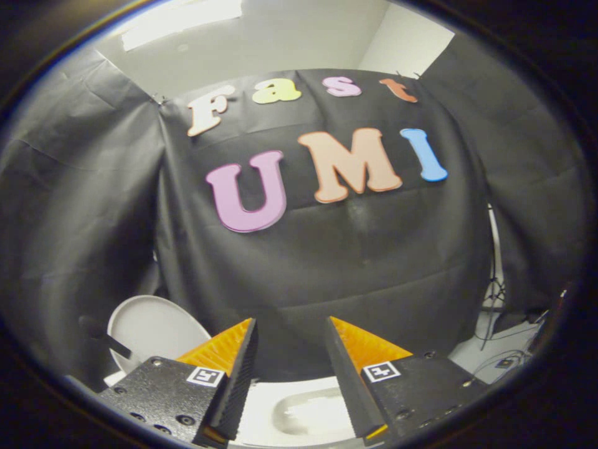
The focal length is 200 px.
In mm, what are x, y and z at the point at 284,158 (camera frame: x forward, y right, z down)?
(728, -54, -291)

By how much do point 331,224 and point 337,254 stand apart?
112 millimetres

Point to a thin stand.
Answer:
(494,293)

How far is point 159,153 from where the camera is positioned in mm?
743

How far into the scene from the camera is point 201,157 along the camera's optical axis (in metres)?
0.767

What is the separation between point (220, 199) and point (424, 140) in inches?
37.98

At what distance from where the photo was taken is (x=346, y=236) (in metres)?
0.629

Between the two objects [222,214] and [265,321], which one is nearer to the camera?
[265,321]

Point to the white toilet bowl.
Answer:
(300,411)

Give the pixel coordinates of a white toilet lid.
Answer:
[154, 329]

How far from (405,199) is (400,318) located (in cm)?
48.3

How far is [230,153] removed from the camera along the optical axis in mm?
756

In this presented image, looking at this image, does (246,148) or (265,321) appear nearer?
(265,321)

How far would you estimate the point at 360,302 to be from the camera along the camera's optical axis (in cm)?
56.5

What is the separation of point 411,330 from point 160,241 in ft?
3.186

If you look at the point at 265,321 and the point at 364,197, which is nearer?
the point at 265,321

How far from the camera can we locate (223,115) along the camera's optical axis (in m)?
0.848

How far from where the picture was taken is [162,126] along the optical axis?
843mm

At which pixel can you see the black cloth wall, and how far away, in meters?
(325, 267), 0.602 meters

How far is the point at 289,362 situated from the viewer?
1.700 feet

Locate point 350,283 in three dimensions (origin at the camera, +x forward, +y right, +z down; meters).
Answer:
(0.584, 0.160, 0.208)
